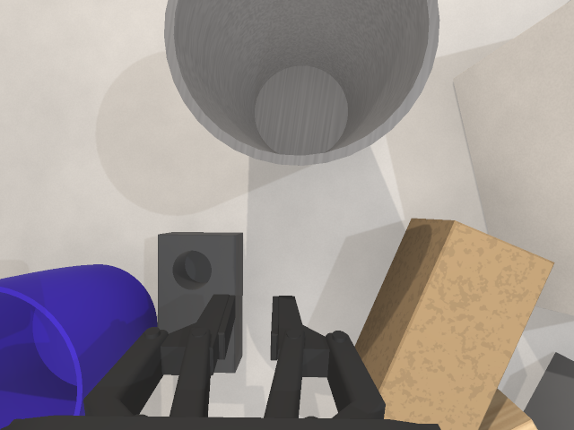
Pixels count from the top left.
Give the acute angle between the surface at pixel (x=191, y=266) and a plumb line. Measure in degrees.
90

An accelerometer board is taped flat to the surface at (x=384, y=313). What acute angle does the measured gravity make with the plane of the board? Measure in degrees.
0

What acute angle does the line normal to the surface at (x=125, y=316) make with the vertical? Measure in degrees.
88

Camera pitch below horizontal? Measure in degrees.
87

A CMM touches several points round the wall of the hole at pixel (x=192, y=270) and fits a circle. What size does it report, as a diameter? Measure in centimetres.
2

